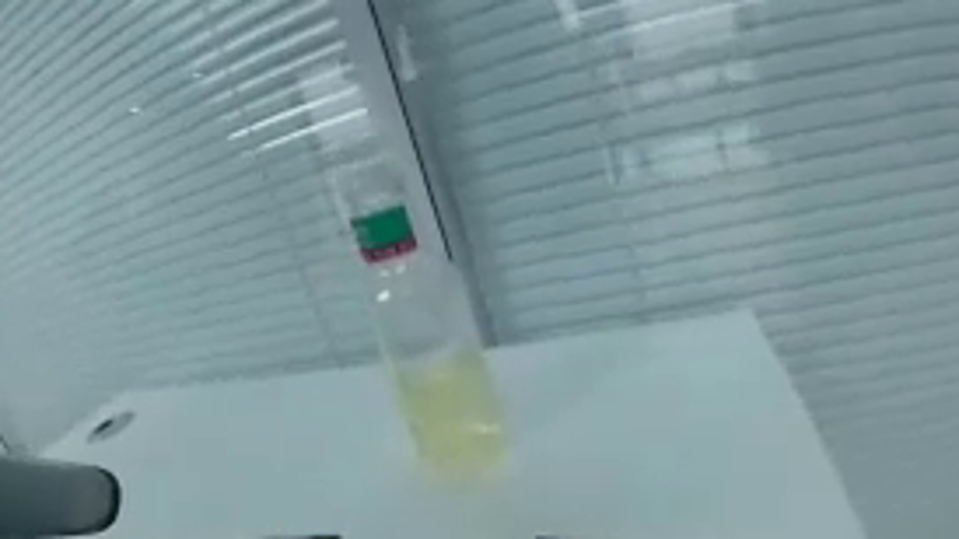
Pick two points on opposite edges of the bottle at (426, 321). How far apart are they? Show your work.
Real size ≈ 5.4 cm
Endpoints: (379, 338), (465, 308)
Size in pixels = sqrt((465 - 379)^2 + (338 - 308)^2) = 91 px
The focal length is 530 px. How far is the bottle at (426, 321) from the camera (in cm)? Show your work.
Distance from the camera = focal length * real size / size in pixels = 530 * 5.4 / 91 = 31.5 cm
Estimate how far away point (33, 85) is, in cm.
55.6
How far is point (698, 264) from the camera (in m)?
0.445
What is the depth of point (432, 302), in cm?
30.6
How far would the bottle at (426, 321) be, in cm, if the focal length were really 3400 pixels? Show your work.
Distance from the camera = focal length * real size / size in pixels = 3400 * 5.4 / 91 = 201.8 cm
